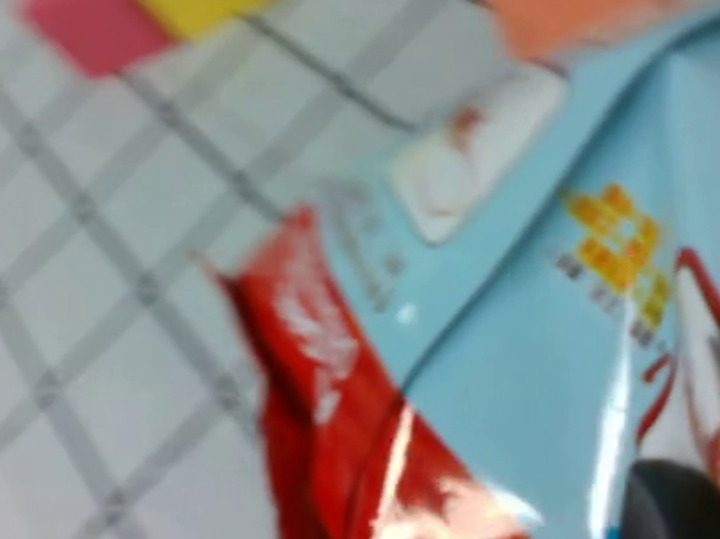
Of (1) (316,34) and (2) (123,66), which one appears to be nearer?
(1) (316,34)

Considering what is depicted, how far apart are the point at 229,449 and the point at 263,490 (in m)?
0.015

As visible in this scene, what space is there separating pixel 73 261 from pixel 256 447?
9.8 centimetres

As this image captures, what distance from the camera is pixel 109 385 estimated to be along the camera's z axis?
11.14 inches

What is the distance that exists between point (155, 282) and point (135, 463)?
0.053m

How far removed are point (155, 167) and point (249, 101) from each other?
0.035m

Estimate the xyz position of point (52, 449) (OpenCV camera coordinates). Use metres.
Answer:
(-0.081, 0.048, 0.281)

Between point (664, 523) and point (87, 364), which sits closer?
point (664, 523)

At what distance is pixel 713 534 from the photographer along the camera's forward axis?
0.325 feet

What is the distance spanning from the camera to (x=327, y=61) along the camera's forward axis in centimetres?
30.7

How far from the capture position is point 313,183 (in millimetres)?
286

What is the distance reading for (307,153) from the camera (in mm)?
293

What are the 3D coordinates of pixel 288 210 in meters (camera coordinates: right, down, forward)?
(-0.019, -0.016, 0.285)

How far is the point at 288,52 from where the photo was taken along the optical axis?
0.318m

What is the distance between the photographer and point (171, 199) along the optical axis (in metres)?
0.309

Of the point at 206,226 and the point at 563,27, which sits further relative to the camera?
the point at 206,226

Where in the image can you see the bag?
(552, 369)

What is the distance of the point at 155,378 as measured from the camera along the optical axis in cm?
27.7
